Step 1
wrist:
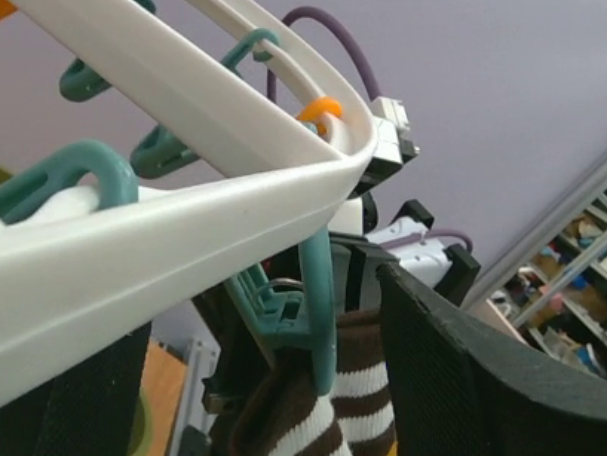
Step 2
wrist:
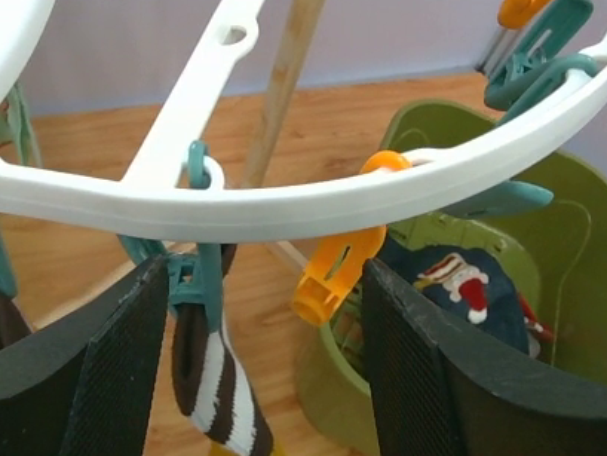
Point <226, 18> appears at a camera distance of 17.3 centimeters.
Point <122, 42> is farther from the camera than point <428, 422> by 60.3 centimeters.
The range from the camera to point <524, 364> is 8.7 centimeters.
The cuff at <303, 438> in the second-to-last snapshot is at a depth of 24.0 centimeters.
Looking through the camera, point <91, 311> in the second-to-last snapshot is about 7.8 centimeters away.
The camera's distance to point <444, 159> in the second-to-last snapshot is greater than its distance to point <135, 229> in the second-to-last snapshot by 82.2 centimeters.
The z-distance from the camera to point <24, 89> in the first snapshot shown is 82.6 centimeters.
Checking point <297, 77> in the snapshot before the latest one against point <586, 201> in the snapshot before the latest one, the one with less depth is point <297, 77> in the snapshot before the latest one.
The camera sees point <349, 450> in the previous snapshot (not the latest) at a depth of 23.7 centimeters.
